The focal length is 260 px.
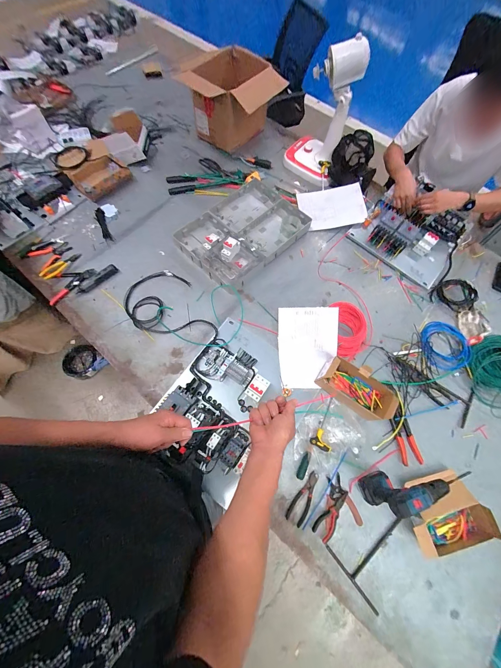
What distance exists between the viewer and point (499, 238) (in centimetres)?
185.2

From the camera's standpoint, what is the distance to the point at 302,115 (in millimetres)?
1838

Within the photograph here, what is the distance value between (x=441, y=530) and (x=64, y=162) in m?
1.940

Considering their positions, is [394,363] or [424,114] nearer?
[394,363]

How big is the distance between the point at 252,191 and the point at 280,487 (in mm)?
1186

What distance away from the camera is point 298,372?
0.891 meters

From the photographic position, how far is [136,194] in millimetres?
1145

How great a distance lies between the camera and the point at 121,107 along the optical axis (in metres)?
1.232

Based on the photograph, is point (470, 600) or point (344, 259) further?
point (344, 259)

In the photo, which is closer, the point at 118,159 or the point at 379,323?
the point at 379,323

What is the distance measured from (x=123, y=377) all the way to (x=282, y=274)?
1083 millimetres

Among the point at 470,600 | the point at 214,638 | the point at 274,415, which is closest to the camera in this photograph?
the point at 214,638

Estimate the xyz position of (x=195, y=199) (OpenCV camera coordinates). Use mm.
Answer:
(-252, -616, 1166)

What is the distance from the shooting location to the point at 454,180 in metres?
1.166

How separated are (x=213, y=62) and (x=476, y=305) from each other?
1.562 m

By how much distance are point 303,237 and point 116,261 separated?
78.7 centimetres

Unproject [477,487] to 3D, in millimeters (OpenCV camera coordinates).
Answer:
(684, 462, 769)

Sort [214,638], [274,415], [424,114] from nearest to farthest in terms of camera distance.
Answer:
[214,638]
[274,415]
[424,114]

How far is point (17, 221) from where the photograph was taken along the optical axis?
0.997 meters

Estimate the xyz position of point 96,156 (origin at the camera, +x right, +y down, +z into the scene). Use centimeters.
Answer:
(-69.3, -80.1, 114.8)

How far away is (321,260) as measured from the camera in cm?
106.0

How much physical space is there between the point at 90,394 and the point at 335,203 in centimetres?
161.3

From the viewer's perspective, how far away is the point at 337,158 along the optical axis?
117.7cm
